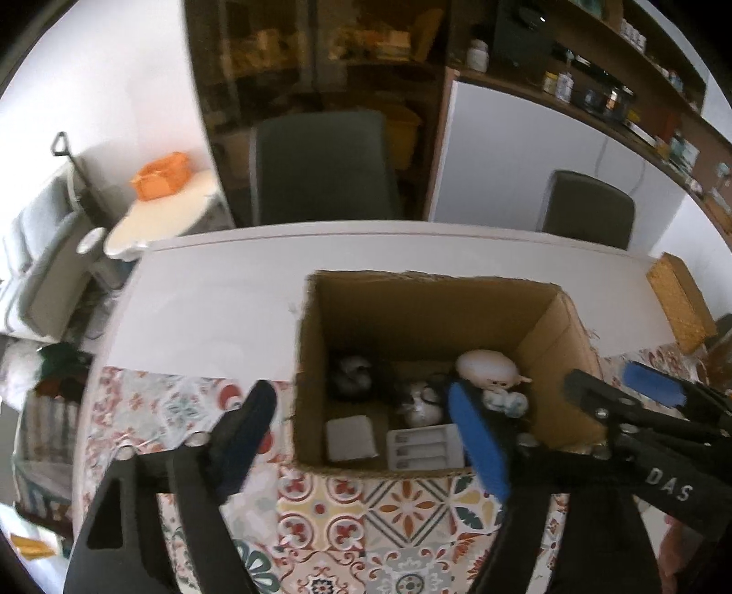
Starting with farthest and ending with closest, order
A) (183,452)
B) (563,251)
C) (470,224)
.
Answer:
(470,224), (563,251), (183,452)

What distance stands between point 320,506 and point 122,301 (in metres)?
0.48

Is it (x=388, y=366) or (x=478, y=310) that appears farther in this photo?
(x=388, y=366)

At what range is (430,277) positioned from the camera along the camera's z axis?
8.55 inches

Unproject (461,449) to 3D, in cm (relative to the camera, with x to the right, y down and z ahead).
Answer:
(9.2, 13.0, 22.9)

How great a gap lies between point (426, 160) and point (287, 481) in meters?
1.10

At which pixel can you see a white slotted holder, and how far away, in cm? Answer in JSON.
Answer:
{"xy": [423, 450], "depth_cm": 24.0}

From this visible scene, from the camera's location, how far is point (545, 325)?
24.3cm

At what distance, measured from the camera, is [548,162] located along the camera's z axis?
744mm

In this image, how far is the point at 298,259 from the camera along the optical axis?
43.6cm

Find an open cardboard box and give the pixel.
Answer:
(307,366)

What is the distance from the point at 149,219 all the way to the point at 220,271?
956 mm

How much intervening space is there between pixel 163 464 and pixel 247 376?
274mm

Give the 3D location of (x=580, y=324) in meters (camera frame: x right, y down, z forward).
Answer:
(0.190, 0.012, 0.192)

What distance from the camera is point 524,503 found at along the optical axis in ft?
0.17

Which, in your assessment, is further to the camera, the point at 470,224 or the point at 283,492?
the point at 470,224

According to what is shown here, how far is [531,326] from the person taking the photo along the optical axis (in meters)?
0.26

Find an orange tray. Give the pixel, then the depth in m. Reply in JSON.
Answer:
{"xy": [160, 176], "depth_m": 0.945}

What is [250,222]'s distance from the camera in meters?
1.19

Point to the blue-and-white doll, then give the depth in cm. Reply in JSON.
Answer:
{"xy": [503, 402], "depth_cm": 23.5}

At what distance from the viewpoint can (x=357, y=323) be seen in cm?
26.4
